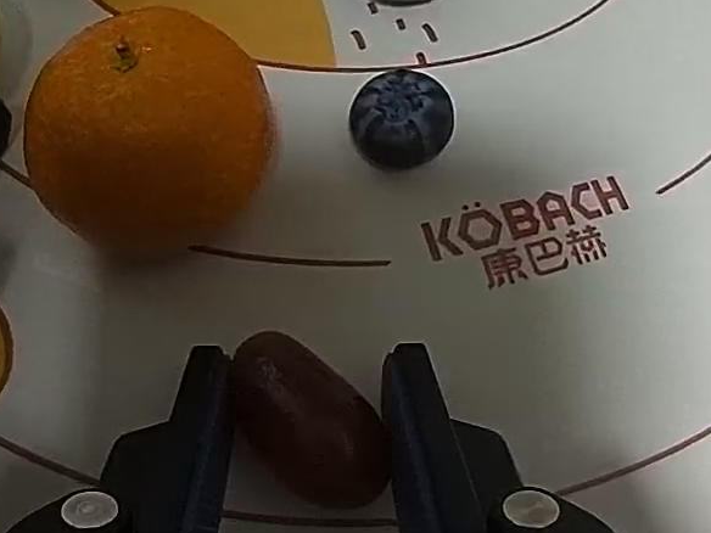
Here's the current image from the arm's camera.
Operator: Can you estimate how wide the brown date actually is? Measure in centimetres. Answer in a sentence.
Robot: The width across the brown date works out to 1.8 centimetres.
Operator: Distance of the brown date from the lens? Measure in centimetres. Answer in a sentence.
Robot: From the lens, the brown date is about 10.9 centimetres away.
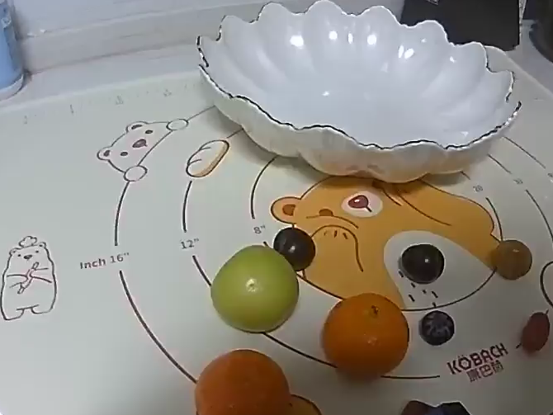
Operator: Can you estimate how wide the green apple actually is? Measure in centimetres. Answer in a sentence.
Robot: The width across the green apple works out to 4.8 centimetres.
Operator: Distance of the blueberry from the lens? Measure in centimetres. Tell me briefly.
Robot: From the lens, the blueberry is about 27.3 centimetres away.
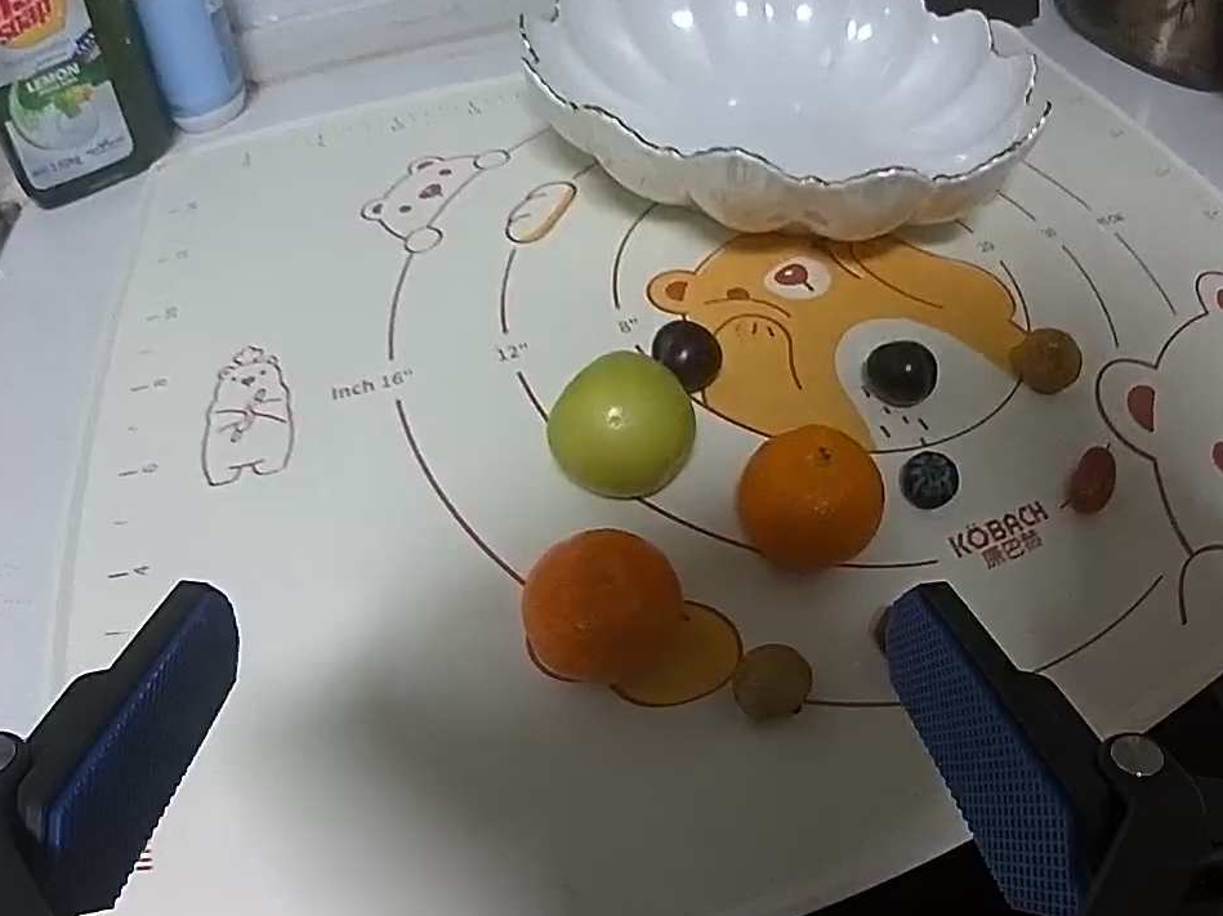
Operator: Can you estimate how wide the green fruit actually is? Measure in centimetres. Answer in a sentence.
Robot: The width across the green fruit works out to 4.6 centimetres.
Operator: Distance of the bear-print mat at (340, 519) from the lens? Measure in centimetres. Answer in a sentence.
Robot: From the lens, the bear-print mat is about 27.2 centimetres away.
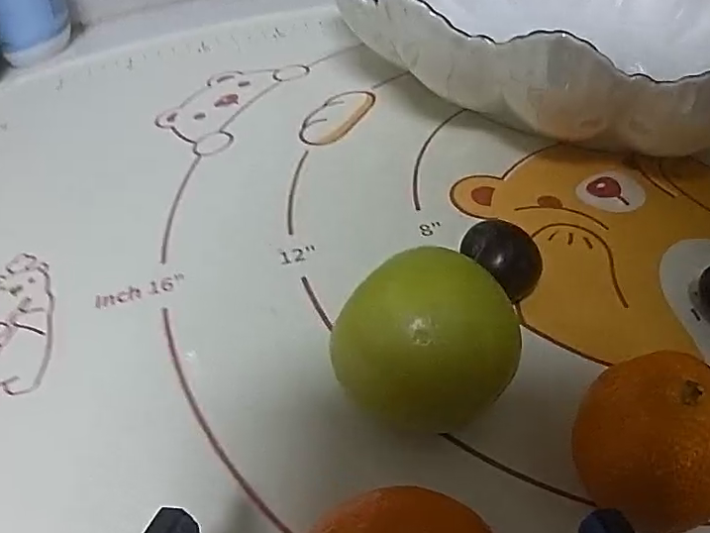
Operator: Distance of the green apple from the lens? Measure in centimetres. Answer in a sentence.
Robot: From the lens, the green apple is about 13.8 centimetres away.
